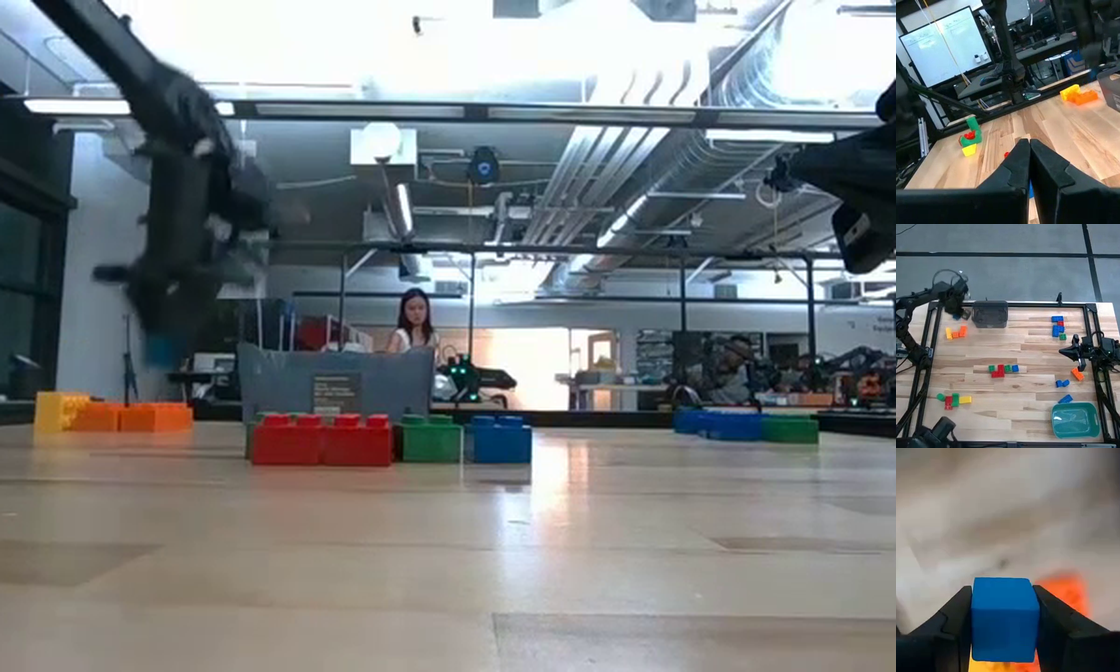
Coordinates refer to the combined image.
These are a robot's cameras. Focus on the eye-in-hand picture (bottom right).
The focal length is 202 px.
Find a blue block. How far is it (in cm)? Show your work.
Pixel: (1005, 616)
Opposite edges: (971, 619), (1038, 620)
Size in the image = √((1038 - 971)² + (620 - 619)²) = 67 px
Actual size ≈ 2.8 cm
Distance = focal length × actual size / size in the image = 202 × 2.8 / 67 = 8.4 cm
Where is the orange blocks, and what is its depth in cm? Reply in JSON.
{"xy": [1064, 588], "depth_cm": 16.8}
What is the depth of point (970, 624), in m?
0.086
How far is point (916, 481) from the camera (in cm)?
15.2
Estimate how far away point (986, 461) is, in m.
0.144
